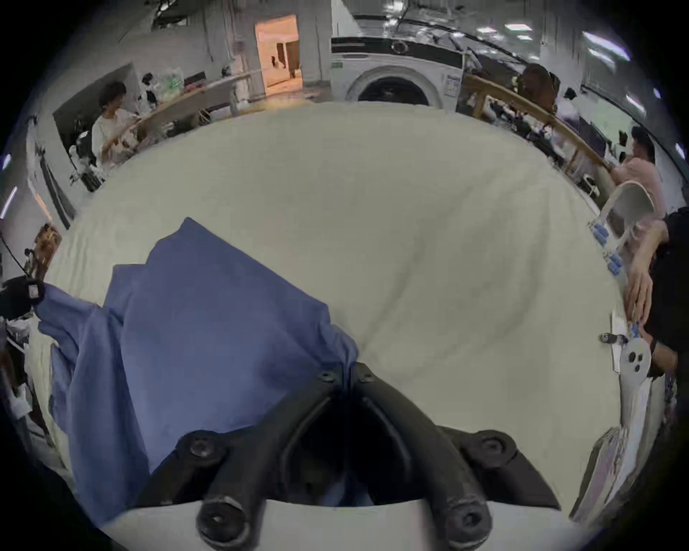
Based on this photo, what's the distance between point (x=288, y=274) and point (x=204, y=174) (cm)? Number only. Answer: 26.3
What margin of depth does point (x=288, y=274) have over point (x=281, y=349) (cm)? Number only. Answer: 3.4
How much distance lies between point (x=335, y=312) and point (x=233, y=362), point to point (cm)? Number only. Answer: 7.1
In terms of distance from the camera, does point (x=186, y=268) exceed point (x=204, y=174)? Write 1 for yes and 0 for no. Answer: 0
